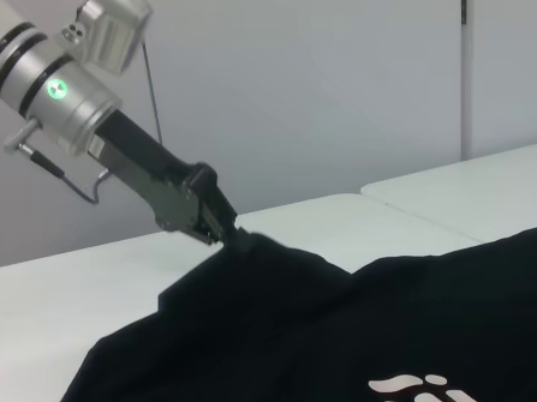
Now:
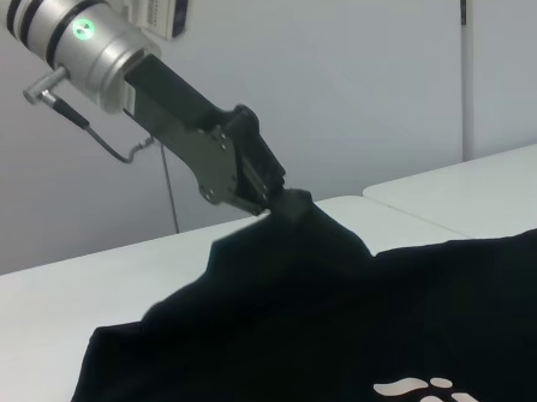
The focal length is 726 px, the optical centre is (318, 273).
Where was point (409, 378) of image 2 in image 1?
[404, 375]
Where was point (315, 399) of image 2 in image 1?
[310, 395]
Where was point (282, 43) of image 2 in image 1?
[282, 41]
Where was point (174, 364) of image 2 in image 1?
[170, 359]
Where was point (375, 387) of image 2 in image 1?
[370, 383]
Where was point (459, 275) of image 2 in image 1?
[456, 273]
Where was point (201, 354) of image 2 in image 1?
[197, 350]
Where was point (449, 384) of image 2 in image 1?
[444, 381]
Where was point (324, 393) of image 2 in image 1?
[320, 389]
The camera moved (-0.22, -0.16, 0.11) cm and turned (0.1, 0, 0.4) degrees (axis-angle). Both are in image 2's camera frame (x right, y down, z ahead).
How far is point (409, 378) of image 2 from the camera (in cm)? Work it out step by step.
Match in image 1: (404, 375)
Lens distortion: small
With the camera's turn undone = (404, 375) rotated by (-0.1, 0, -0.4) degrees = (405, 376)
Parallax in x = 405 − 409 = -4 px, too small to triangulate
Estimated depth ≈ 45.6 cm
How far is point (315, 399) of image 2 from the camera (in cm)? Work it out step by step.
Match in image 1: (310, 395)
Lens distortion: small
With the camera's turn undone = (310, 395) rotated by (-0.1, 0, -0.4) degrees = (311, 396)
Parallax in x = 311 − 315 = -4 px, too small to triangulate
Estimated depth ≈ 44.4 cm
